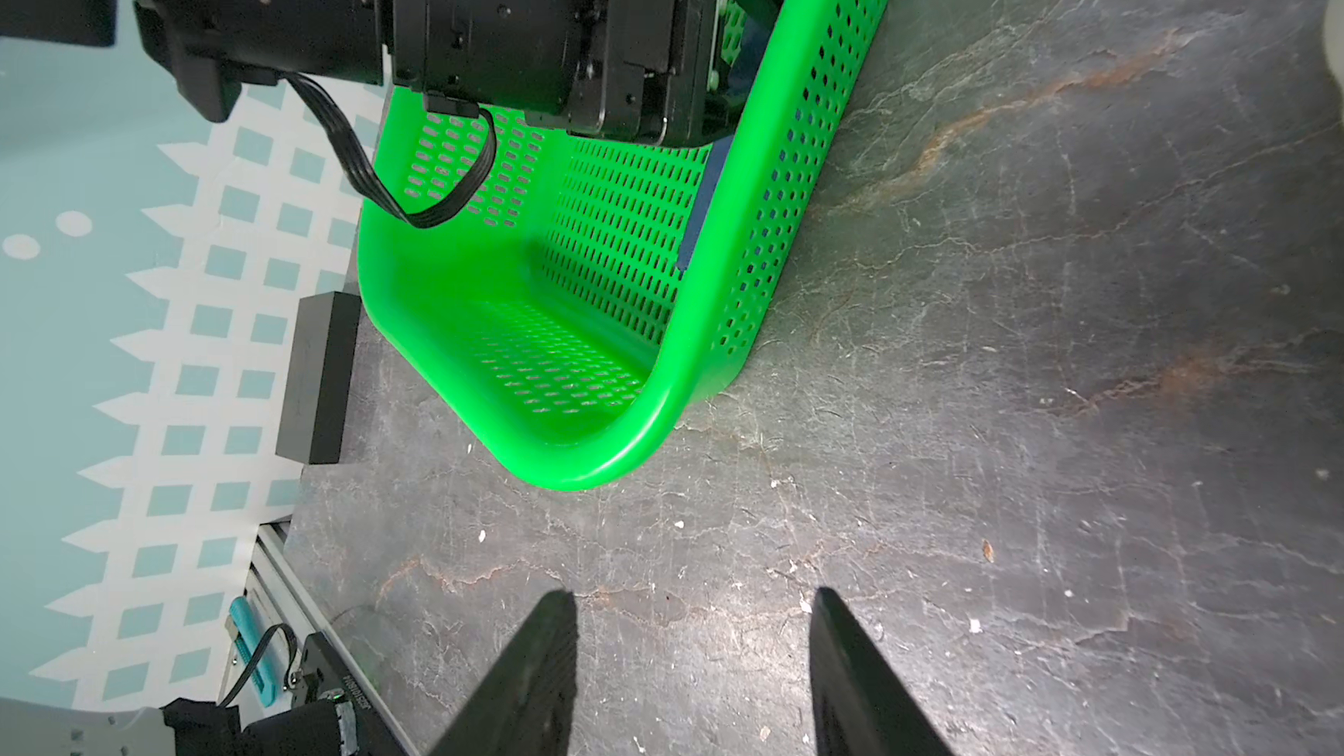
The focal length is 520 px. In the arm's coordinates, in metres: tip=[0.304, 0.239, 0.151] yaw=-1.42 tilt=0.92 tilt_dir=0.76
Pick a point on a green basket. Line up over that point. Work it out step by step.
Green basket: pixel (536, 303)
Going straight down, the gripper lands at: (895, 541)
Error right in the image ≈ -0.217 m
Error up in the image ≈ 0.125 m
Image right, in the arm's axes = (cos(yaw), sin(yaw)) = (cos(-1.42), sin(-1.42)) = (0.150, -0.989)
Image up, in the arm's axes = (-sin(yaw), cos(yaw)) = (0.989, 0.150)
Move = error right × image right + error up × image up = -0.217 × (0.150, -0.989) + 0.125 × (0.989, 0.150) = (0.091, 0.233) m
New position = tip + move = (0.304, 0.239) + (0.091, 0.233) = (0.395, 0.472) m
Length of the move = √(0.091² + 0.233²) = 0.250 m
Lined up before moving (within 0.02 m)? 0.250 ≥ 0.02, so no
